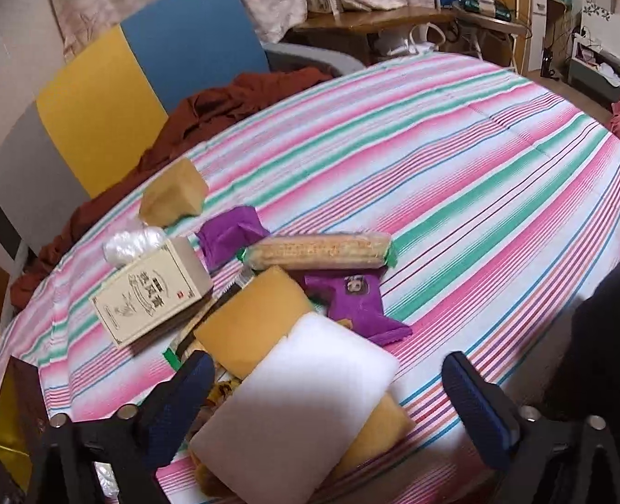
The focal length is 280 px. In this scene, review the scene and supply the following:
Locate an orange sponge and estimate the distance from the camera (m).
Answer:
(255,316), 0.170 m

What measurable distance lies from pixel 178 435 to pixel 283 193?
9.98 inches

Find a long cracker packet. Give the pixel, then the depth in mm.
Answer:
(319,250), 193 mm

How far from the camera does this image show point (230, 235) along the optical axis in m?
0.24

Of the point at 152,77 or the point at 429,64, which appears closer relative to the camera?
the point at 429,64

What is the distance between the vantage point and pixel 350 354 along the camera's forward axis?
0.13 meters

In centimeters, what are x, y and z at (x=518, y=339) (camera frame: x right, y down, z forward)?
(14.3, 5.8, 14.8)

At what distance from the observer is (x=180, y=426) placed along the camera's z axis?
0.07m

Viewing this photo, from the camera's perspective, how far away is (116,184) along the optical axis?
41.8cm

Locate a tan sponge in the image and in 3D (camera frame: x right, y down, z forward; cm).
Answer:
(175, 195), at (-15.1, -6.5, 28.5)

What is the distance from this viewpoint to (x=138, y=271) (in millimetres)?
192

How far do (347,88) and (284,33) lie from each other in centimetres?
77.5

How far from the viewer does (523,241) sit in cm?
18.8

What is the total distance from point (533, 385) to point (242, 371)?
0.625ft

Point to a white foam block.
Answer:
(296, 427)

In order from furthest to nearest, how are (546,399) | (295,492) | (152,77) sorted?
(152,77) → (546,399) → (295,492)

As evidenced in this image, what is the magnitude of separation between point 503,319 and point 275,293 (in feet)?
0.53

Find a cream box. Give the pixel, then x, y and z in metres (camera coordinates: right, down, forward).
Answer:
(149,291), at (-0.126, 0.029, 0.194)

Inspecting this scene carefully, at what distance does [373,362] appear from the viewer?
12.7cm

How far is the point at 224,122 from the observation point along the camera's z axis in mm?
535

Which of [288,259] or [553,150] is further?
[553,150]

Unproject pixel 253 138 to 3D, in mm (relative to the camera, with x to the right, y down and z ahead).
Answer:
(-82, -163, 377)
